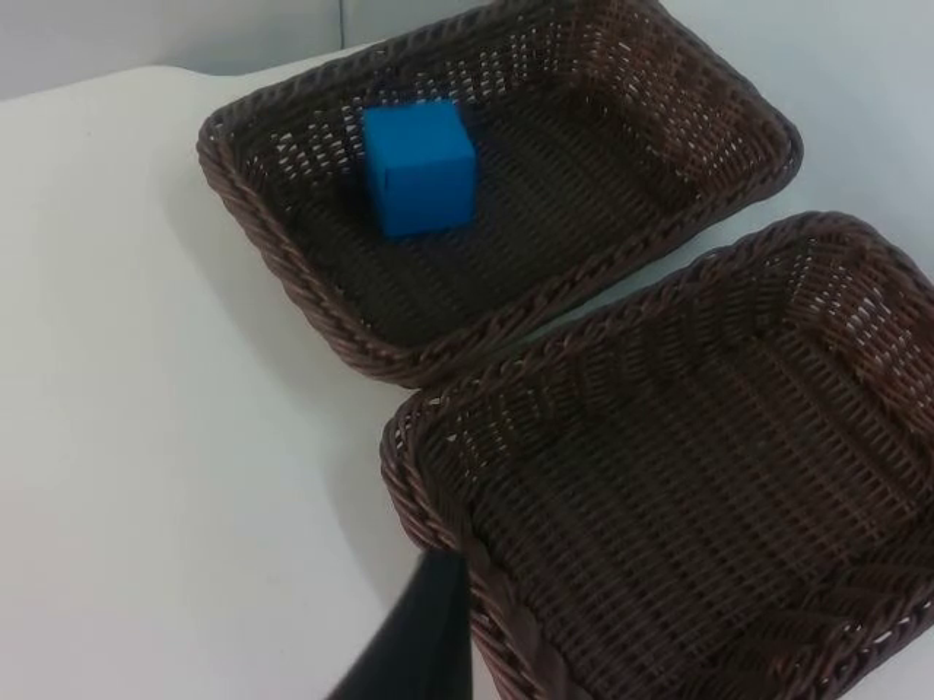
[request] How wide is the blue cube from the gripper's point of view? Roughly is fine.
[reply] 2 inches
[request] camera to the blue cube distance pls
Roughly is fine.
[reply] 18 inches
